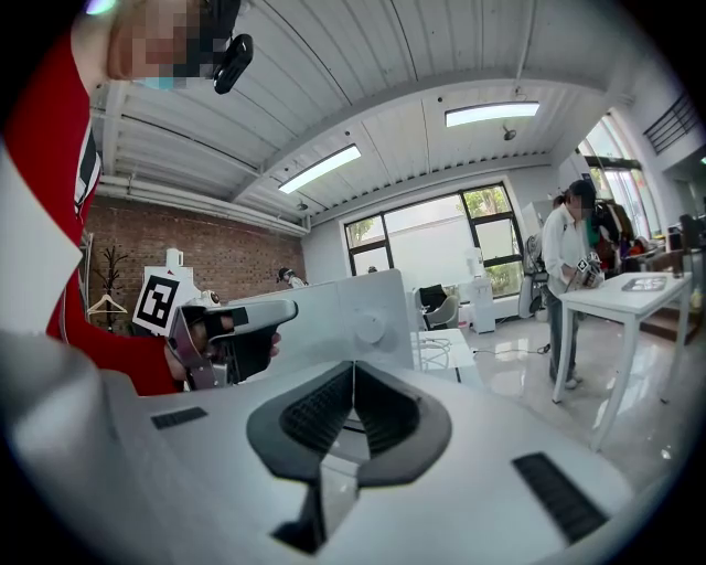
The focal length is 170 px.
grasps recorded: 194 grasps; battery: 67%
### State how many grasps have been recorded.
194 grasps

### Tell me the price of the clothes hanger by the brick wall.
Can't tell from the photo.

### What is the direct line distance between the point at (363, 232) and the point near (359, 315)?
3.54 m

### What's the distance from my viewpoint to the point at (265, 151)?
1.65 m

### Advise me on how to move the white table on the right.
Clear the top, then lift both ends.

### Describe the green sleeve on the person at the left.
The sleeve of the person at the left is red, not green.

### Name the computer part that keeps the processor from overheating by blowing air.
The cooling fan

